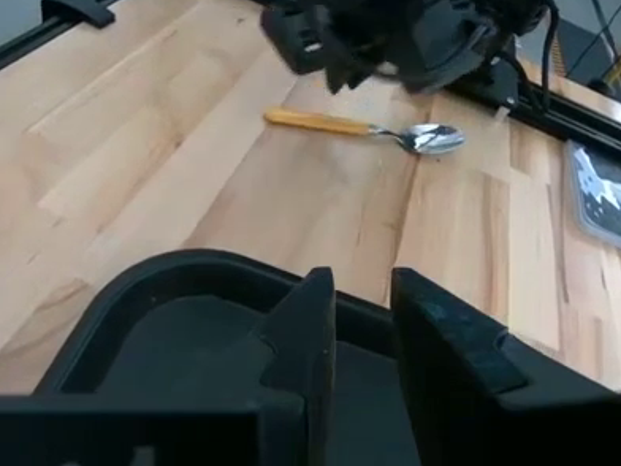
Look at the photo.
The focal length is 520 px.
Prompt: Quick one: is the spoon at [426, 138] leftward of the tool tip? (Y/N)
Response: N

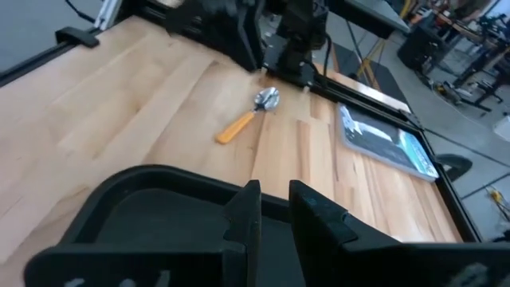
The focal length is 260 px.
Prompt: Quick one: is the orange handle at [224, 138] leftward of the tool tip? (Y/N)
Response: Y

